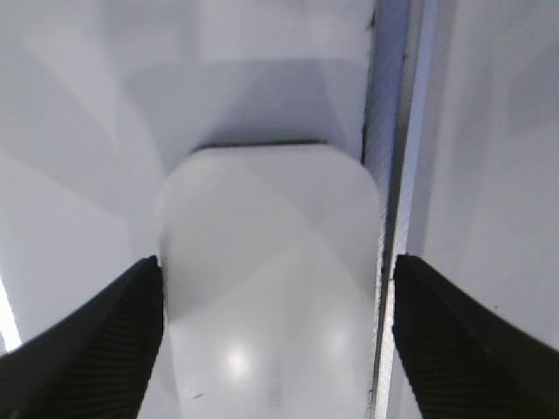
teleop check: sideways distance from claw to the flat white plastic eraser near [271, 280]? (in centimeters)
Answer: left by 0.2 centimetres
The flat white plastic eraser near [271, 280] — how far ahead of the fingertips along the approach axis? (in centimeters)
Answer: approx. 0.5 centimetres
